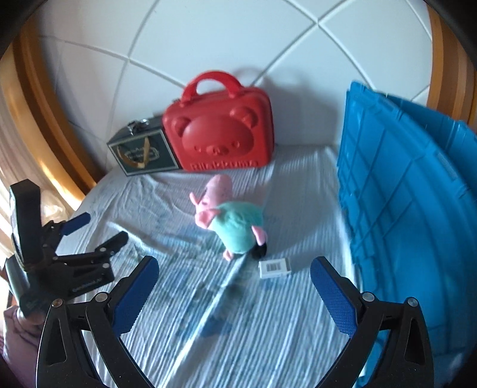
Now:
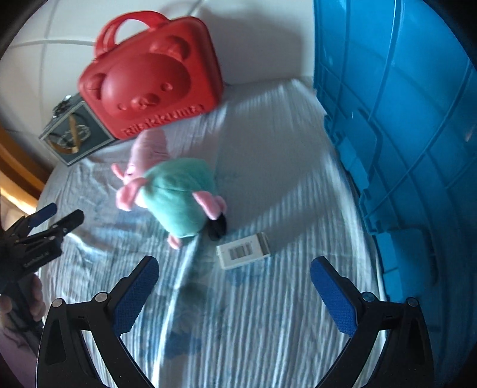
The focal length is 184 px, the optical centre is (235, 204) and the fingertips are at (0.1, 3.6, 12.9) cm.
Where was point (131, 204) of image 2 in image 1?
[208, 225]
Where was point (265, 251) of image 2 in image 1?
[288, 268]
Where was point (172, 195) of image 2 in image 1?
[238, 225]
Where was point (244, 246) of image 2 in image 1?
[275, 264]
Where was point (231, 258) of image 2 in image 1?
[267, 269]
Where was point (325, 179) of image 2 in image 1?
[335, 230]
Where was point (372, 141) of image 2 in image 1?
[357, 212]
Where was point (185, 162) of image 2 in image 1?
[247, 205]
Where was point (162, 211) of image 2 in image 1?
[228, 233]
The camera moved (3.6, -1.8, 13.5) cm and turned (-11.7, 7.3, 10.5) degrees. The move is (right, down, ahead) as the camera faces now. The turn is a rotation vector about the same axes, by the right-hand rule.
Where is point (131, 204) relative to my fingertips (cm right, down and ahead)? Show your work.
Match in image 1: (208, 225)
Lens distortion: too large to triangulate
Estimated depth ≈ 20.4 cm
Right of the camera ≈ -12.9 cm
Down from the camera ≈ 0.1 cm
Offset = (right, down, depth) - fingertips = (-12.9, 0.1, 20.4) - (0.1, 3.6, 12.9) = (-13.0, -3.5, 7.5) cm
Between the fingers? no
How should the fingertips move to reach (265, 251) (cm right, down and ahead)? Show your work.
Match in image 1: (288, 268)
Lens distortion: too large to triangulate
Estimated depth ≈ 20.4 cm
Right of the camera ≈ 3.4 cm
Down from the camera ≈ 5.4 cm
Offset = (right, down, depth) - fingertips = (3.4, 5.4, 20.4) - (0.1, 3.6, 12.9) = (3.3, 1.8, 7.5) cm
Between the fingers? no
